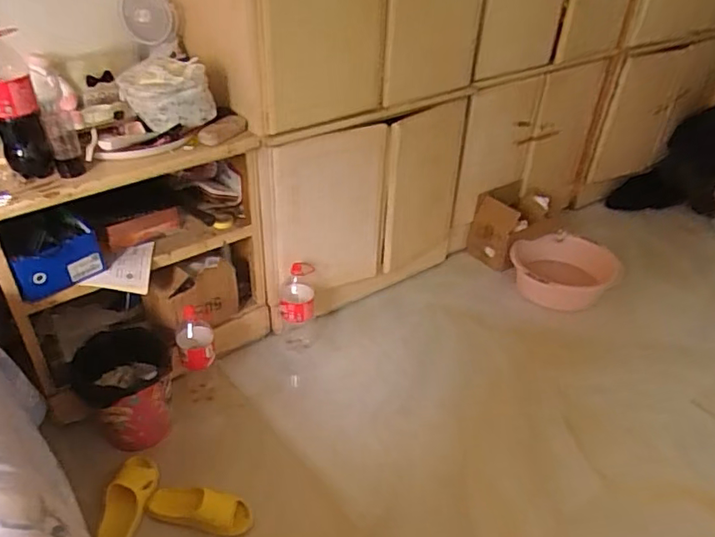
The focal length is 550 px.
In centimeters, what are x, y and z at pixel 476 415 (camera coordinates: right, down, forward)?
(33.3, 42.3, 159.2)

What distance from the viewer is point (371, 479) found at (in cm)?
139.0

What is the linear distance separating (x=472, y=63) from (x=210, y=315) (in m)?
1.097

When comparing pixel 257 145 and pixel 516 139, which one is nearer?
pixel 257 145

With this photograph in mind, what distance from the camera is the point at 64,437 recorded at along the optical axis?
1.416m

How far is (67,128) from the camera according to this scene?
130.3cm

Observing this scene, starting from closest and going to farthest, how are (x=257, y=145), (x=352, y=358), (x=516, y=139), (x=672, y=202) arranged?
(x=257, y=145) < (x=352, y=358) < (x=516, y=139) < (x=672, y=202)

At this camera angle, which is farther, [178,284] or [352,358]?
[352,358]

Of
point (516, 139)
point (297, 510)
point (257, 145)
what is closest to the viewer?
point (297, 510)

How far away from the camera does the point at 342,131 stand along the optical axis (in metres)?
1.522

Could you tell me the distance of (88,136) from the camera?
1.281 m

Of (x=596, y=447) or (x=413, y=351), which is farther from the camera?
(x=413, y=351)

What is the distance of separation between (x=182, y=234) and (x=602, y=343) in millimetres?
1378

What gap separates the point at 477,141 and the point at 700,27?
37.34 inches

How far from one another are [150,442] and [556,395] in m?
1.181

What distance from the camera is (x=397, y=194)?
5.801 ft

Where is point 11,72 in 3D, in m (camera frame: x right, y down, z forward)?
(-0.741, -0.418, 1.128)

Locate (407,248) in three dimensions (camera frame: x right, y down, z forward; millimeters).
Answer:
(159, -65, 1888)

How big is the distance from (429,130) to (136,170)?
0.886 metres

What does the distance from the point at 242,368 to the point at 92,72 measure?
3.092 feet

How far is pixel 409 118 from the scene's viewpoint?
5.462 feet

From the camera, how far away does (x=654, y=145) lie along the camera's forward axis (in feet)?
7.960

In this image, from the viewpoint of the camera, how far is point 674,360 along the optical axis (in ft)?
6.053
